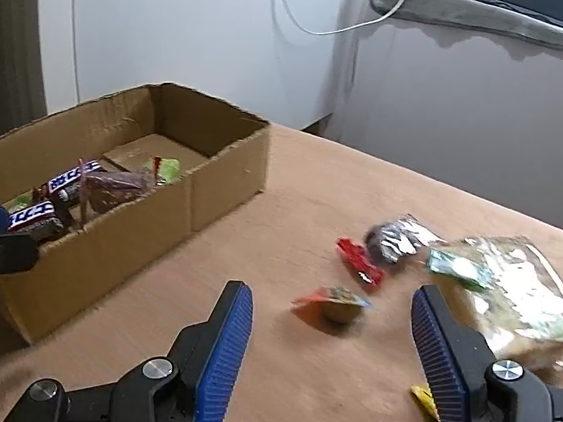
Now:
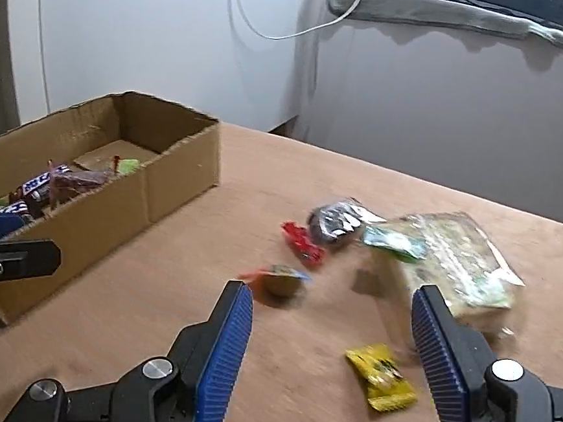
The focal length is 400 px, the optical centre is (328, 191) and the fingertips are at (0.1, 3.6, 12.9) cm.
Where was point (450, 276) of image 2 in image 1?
[516, 308]
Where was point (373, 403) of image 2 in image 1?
out of view
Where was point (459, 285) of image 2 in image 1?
[525, 317]
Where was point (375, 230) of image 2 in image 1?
[440, 255]
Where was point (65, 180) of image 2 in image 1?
[98, 181]
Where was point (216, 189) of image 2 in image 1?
[261, 196]
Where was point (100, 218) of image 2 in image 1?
[139, 227]
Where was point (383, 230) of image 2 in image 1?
[448, 255]
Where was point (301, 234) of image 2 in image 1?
[358, 253]
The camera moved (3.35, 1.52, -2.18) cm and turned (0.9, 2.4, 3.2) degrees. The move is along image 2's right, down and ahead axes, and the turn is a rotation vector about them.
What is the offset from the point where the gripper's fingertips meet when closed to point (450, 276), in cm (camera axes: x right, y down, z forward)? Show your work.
Match in image 1: (516, 308)
Lens distortion: too large to triangulate
Depth by eye ≈ 25.1 cm
Right of the camera ≈ 8.0 cm
Down from the camera ≈ 5.6 cm
From the fingertips = (right, down, depth) - fingertips = (8.0, 5.6, 25.1) - (0.1, 3.6, 12.9) = (7.9, 2.0, 12.2) cm
Is that point where the fingertips would close? no
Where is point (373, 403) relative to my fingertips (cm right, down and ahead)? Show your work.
Match in image 1: out of view, so can't triangulate
Depth by eye ≈ 19.1 cm
Right of the camera ≈ 2.4 cm
Down from the camera ≈ 11.3 cm
From the fingertips = (right, down, depth) - fingertips = (2.4, 11.3, 19.1) - (0.1, 3.6, 12.9) = (2.3, 7.7, 6.2) cm
Is that point where the fingertips would close? no
